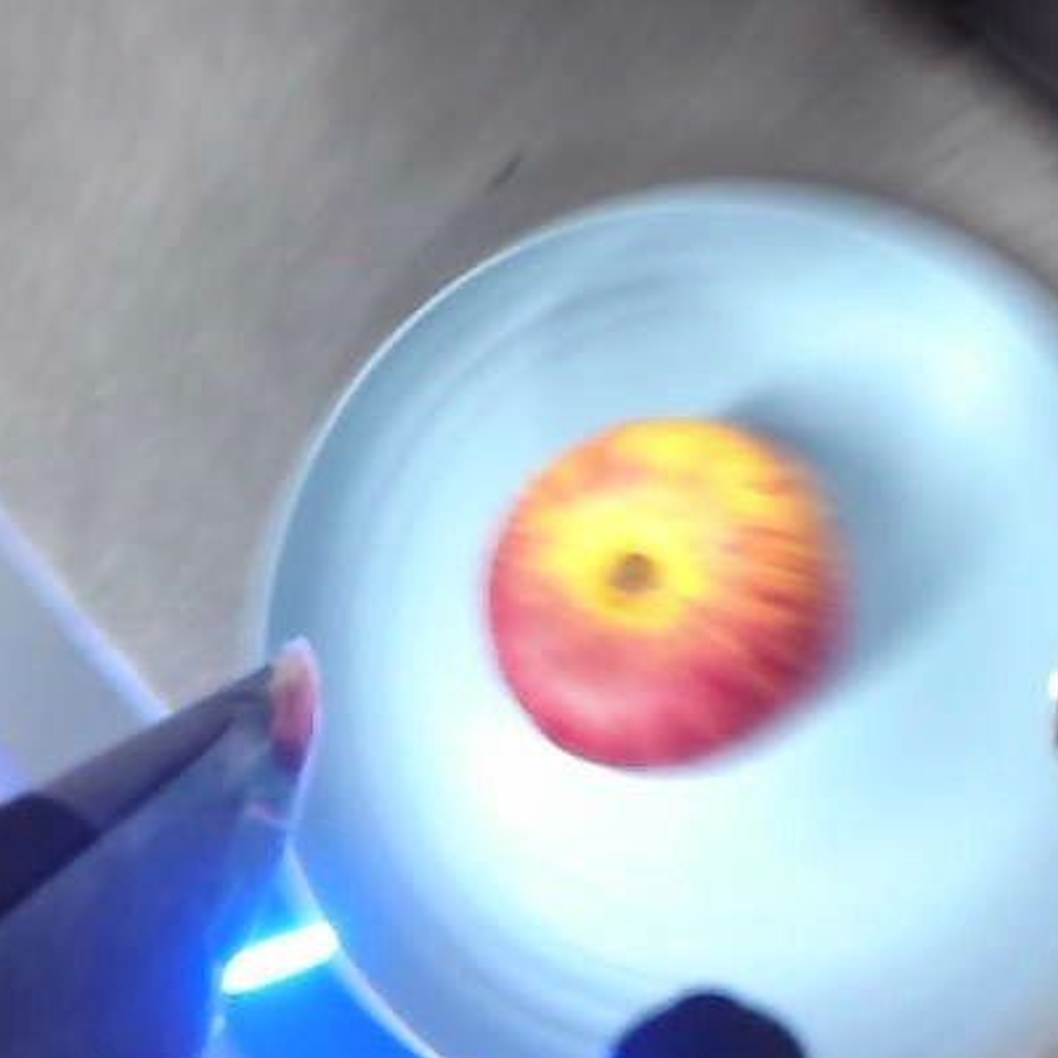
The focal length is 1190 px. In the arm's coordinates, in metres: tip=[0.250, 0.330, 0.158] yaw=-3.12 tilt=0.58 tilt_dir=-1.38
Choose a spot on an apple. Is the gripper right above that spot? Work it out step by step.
Apple: pixel (664, 587)
Spot straight below the gripper: (732, 689)
Offset right in the picture: about -0.012 m
Offset up in the picture: about 0.017 m
Picture right, in the arm's axes = (cos(yaw), sin(yaw)) = (cos(-3.12), sin(-3.12)) = (-1.000, -0.022)
Picture up, in the arm's axes = (-sin(yaw), cos(yaw)) = (0.022, -1.000)
Move = offset right * picture right + offset up * picture up = -0.012 * (-1.000, -0.022) + 0.017 * (0.022, -1.000) = (0.012, -0.017) m
Goal = tip + move = (0.250, 0.330) + (0.012, -0.017) = (0.262, 0.313) m
Length of the move = sqrt(0.012^2 + (-0.017)^2) = 0.021 m
Lined up (within 0.02 m)? 0.021 >= 0.02, so no
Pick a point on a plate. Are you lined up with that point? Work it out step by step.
Plate: pixel (987, 489)
Spot straight below the gripper: (732, 689)
Offset right in the picture: about 0.053 m
Offset up in the picture: about 0.045 m
Picture right, in the arm's axes = (cos(yaw), sin(yaw)) = (cos(-3.12), sin(-3.12)) = (-1.000, -0.022)
Picture up, in the arm's axes = (-sin(yaw), cos(yaw)) = (0.022, -1.000)
Move = offset right * picture right + offset up * picture up = 0.053 * (-1.000, -0.022) + 0.045 * (0.022, -1.000) = (-0.052, -0.046) m
Goal = tip + move = (0.250, 0.330) + (-0.052, -0.046) = (0.198, 0.284) m
Length of the move = sqrt((-0.052)^2 + (-0.046)^2) = 0.069 m
Lined up (within 0.02 m)? 0.069 >= 0.02, so no
